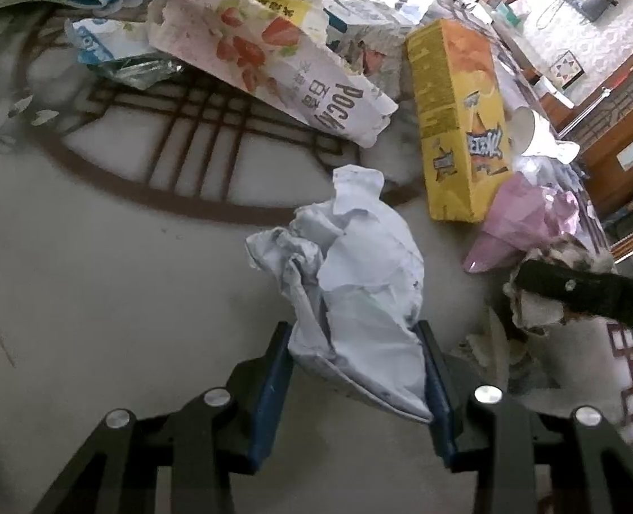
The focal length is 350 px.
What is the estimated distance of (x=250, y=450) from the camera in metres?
0.067

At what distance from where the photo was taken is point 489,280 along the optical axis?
21.0cm

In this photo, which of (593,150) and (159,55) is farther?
(593,150)

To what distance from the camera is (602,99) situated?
163.0cm

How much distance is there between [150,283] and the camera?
0.139m

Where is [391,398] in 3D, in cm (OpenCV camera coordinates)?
(1.9, 3.8, 8.6)

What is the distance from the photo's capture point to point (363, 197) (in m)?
0.121

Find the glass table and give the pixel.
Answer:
[75, 284]

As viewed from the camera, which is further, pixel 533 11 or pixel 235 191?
pixel 533 11

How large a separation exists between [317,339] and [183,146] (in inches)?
5.40

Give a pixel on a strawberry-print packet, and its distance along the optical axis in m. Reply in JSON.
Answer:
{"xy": [278, 59], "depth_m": 0.164}

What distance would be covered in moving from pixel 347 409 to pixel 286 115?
17.8cm

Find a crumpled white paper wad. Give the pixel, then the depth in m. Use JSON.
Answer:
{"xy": [357, 295], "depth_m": 0.100}

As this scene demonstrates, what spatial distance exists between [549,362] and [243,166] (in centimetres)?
23.9

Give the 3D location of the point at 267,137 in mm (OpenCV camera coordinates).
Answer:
(-31, -71, 198)

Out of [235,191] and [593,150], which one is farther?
[593,150]

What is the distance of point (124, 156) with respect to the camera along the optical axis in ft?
0.525

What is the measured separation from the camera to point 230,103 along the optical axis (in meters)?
0.201

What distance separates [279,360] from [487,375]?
14.0 cm

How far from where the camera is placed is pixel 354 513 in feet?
0.396
